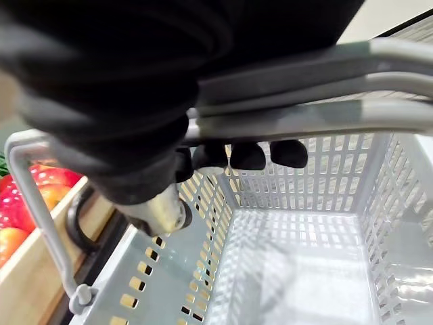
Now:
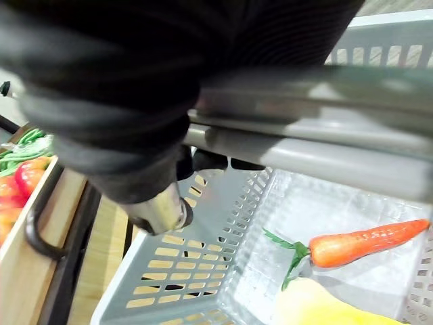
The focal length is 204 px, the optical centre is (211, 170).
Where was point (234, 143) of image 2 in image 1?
moved
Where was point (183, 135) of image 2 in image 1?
on the gripper
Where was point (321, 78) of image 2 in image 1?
moved
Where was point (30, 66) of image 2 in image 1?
on the gripper
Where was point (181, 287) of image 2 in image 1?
out of view
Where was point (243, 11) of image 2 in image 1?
on the gripper
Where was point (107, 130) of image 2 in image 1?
on the gripper
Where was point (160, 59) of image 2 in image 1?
on the gripper
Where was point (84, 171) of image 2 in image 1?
on the gripper
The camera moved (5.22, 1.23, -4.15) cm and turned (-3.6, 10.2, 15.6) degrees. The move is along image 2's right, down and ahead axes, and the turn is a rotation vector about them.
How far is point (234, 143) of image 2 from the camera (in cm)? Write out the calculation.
In image 1: it moved, so can't triangulate
Depth by eye ≈ 7.5 cm
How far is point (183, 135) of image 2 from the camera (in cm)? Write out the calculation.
In image 1: it moves with the camera, so can't triangulate
Depth by eye ≈ 6.5 cm
